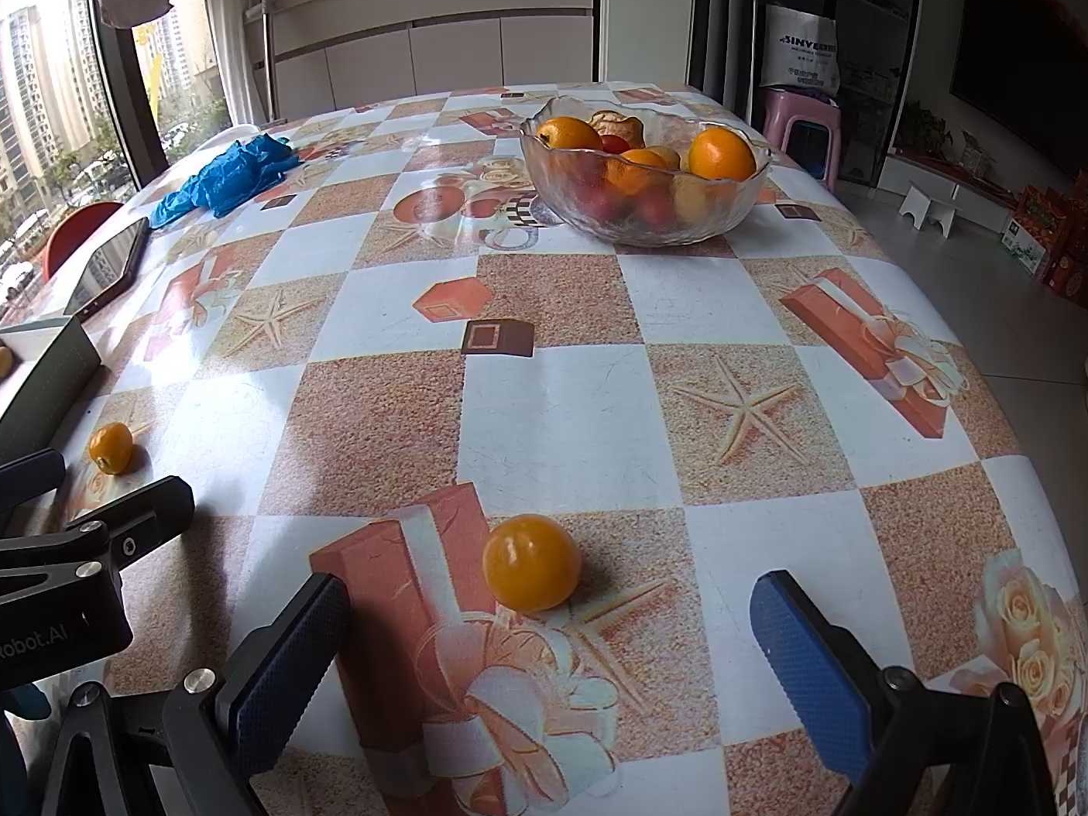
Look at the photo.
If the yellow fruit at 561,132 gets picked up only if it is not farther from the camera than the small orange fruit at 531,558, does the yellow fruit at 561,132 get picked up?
No

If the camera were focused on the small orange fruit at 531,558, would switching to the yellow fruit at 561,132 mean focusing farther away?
Yes

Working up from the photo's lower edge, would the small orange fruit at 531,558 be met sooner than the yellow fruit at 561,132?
Yes

